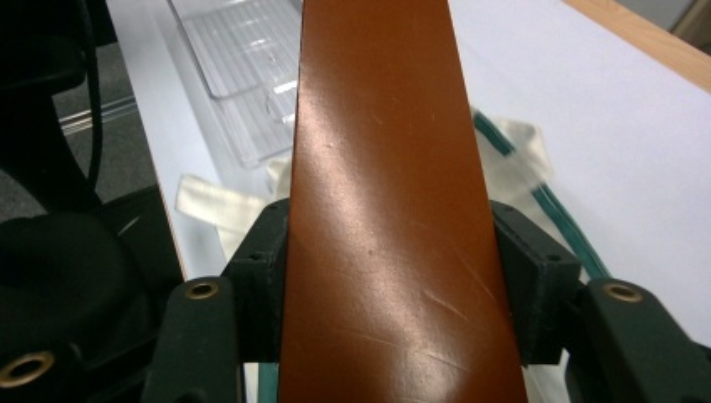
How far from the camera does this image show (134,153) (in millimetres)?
1156

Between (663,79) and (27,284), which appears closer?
(27,284)

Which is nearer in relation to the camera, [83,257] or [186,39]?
[83,257]

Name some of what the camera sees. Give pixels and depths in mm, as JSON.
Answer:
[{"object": "glossy reddish-brown rectangular box", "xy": [389, 209], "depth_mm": 89}]

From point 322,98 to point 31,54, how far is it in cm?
45.3

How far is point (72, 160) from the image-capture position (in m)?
0.49

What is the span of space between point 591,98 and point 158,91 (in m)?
0.42

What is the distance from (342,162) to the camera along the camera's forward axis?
0.311 feet

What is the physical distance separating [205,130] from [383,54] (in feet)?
0.84

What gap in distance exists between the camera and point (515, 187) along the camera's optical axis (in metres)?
0.21

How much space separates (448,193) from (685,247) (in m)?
0.28

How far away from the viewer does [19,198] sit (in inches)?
41.46

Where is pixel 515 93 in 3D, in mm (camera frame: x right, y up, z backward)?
(156, 105, -353)

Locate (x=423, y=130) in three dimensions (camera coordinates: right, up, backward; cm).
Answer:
(1.9, 1.9, -10.0)

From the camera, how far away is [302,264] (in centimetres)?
8.3

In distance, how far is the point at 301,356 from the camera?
0.07m

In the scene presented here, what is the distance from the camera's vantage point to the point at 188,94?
359 mm
